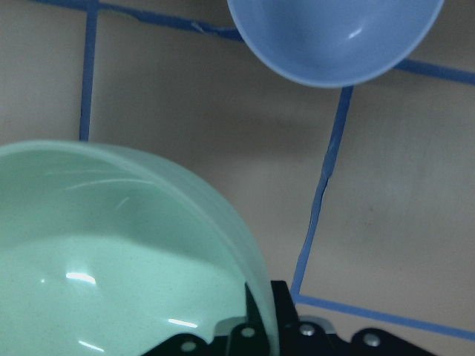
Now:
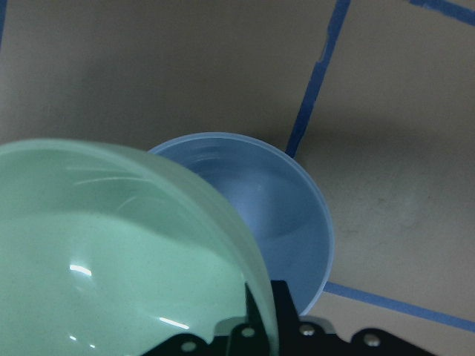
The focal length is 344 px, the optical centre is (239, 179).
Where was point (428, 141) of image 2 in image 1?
out of view
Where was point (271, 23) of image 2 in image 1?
out of view
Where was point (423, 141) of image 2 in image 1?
out of view
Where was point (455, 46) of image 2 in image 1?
out of view
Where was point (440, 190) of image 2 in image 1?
out of view
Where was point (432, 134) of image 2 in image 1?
out of view
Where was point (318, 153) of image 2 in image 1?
out of view
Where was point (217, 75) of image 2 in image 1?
out of view
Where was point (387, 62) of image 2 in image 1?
out of view
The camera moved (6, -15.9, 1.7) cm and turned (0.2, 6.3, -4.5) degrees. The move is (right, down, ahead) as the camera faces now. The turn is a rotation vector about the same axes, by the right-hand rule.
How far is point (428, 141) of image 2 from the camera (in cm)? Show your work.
In image 1: out of view, so can't triangulate
Estimated depth ≈ 27.7 cm
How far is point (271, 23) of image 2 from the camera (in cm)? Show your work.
In image 1: out of view, so can't triangulate
Estimated depth ≈ 25.5 cm
